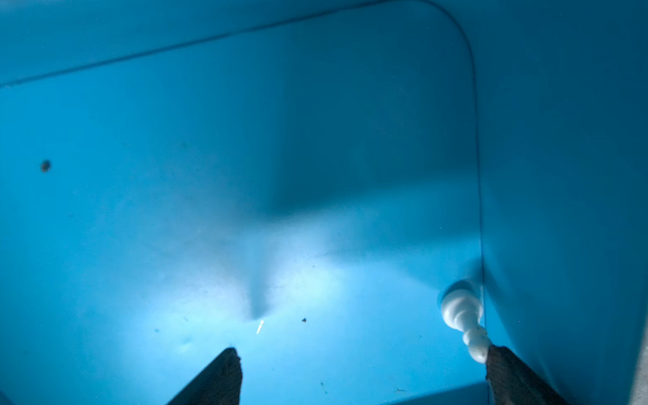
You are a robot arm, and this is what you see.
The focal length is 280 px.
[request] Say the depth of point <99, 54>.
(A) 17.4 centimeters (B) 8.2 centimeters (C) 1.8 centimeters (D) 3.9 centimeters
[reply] (B) 8.2 centimeters
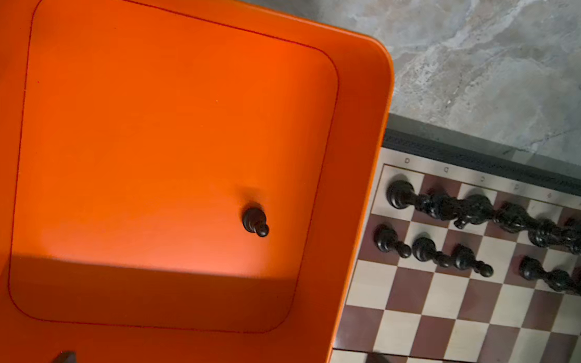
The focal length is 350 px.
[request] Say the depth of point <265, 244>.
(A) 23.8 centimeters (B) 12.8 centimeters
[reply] (A) 23.8 centimeters
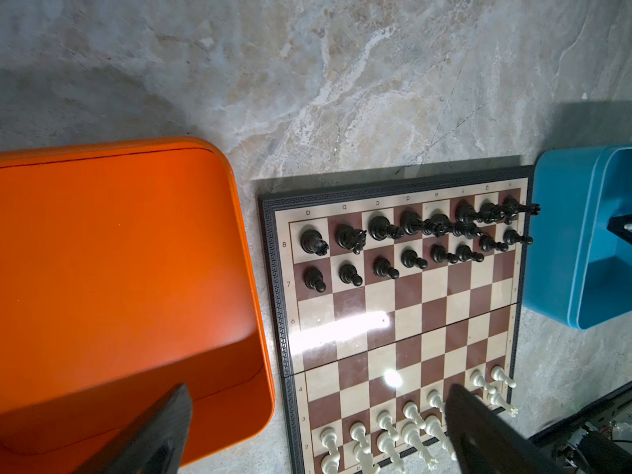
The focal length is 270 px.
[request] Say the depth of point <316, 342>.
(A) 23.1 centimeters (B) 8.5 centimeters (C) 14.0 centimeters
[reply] (A) 23.1 centimeters
